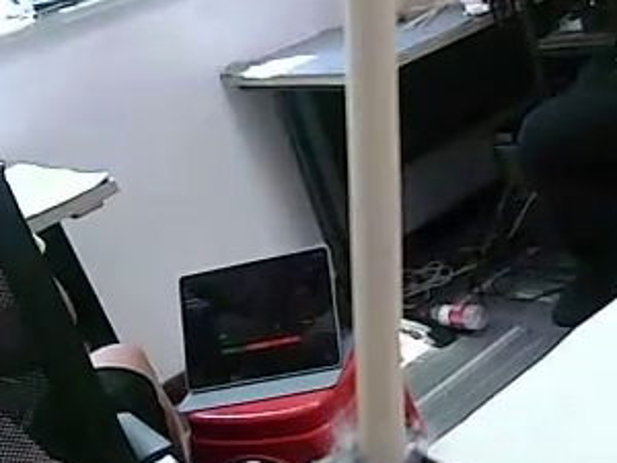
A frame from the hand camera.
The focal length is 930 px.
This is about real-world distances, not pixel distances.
The Euclidean distance from pixel 27,110 to pixel 266,167 measures 64 cm.
Measured from the camera, pixel 430,299 is 256 cm away.
Out of pixel 593,342 and pixel 27,116, closest to the camera is pixel 593,342.
